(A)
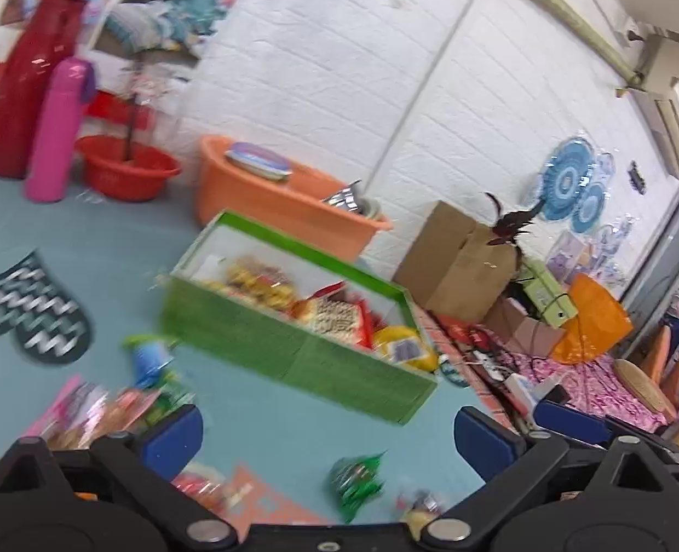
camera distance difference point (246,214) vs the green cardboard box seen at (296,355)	0.187 metres
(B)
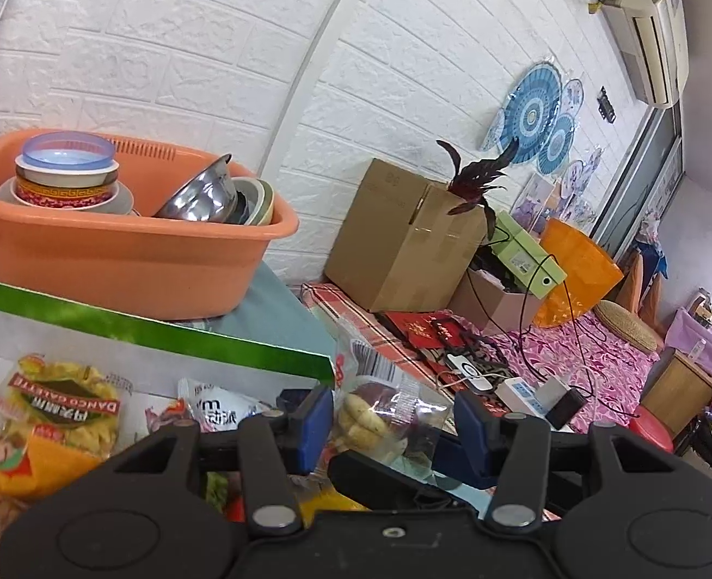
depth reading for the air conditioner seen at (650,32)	0.777 metres
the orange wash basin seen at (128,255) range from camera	0.267 metres
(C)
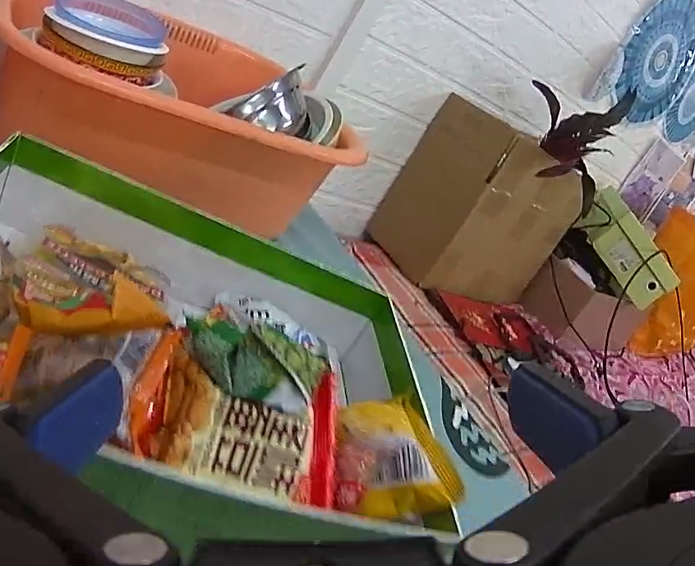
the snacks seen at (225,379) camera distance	0.246 metres
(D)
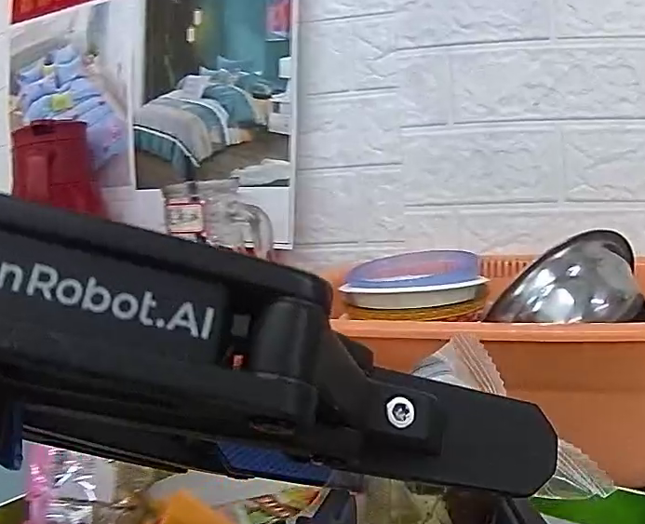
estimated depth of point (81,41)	0.722 metres
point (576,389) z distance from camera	0.353 metres
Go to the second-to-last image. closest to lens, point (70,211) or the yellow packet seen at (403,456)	The yellow packet seen at (403,456)
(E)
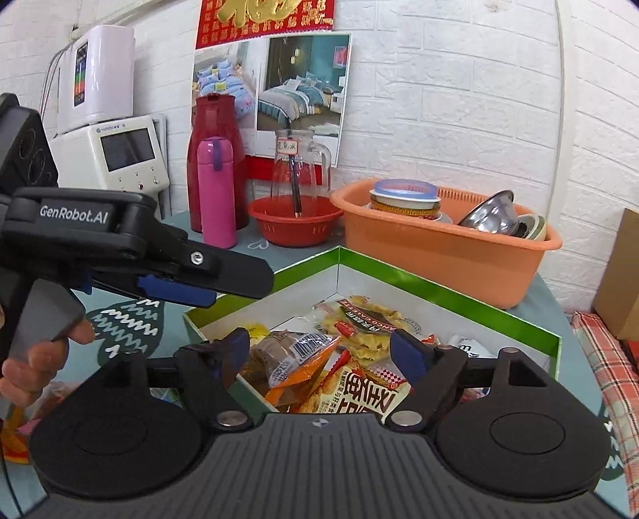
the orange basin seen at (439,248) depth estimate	0.320 metres
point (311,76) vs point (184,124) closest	Point (311,76)
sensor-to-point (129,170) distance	0.596 metres
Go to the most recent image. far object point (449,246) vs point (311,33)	Point (311,33)
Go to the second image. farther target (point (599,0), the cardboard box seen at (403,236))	Point (599,0)
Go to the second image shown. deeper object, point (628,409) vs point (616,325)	Point (616,325)
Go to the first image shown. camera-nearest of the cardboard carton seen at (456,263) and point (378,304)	Point (378,304)
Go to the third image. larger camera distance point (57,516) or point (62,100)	Point (62,100)
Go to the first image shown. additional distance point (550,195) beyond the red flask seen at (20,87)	0.761 metres
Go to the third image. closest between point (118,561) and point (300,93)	Point (118,561)
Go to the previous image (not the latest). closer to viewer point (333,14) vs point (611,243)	Point (611,243)
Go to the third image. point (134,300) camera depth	0.252 metres
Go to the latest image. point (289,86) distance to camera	0.520 metres
